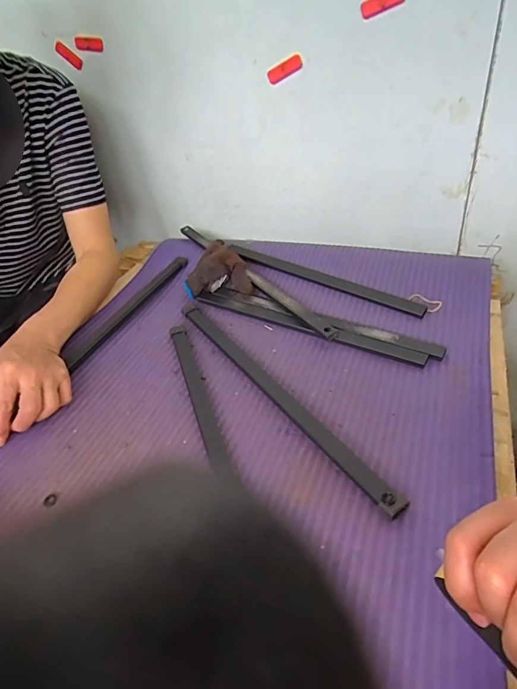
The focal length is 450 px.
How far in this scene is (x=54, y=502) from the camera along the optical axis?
48.4 cm

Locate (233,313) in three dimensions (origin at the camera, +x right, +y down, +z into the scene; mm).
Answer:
(-40, -50, 736)

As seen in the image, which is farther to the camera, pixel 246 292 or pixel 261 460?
pixel 246 292

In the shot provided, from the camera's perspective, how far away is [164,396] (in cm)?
60.3

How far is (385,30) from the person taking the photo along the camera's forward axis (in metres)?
0.63

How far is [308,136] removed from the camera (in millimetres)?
800

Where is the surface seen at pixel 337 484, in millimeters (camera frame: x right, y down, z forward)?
(81, 144, 465)

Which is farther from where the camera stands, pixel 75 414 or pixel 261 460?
pixel 75 414

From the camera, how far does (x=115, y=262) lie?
0.87 m

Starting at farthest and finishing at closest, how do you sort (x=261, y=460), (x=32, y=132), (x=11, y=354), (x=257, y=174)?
(x=257, y=174) > (x=32, y=132) > (x=11, y=354) > (x=261, y=460)

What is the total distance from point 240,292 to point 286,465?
36.4 centimetres

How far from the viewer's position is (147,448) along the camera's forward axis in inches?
20.96

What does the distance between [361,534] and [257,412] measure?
7.71 inches

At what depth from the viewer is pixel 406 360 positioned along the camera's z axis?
60.6 centimetres

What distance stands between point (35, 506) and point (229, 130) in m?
0.70

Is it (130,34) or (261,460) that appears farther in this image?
(130,34)

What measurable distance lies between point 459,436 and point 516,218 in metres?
0.44

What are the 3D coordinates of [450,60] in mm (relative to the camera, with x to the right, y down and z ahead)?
(260, -385, 614)

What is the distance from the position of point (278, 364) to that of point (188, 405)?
0.451ft

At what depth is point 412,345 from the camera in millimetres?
622

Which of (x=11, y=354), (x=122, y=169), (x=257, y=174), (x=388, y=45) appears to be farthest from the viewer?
(x=122, y=169)

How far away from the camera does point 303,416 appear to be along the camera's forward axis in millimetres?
526

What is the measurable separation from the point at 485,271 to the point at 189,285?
49.5 cm
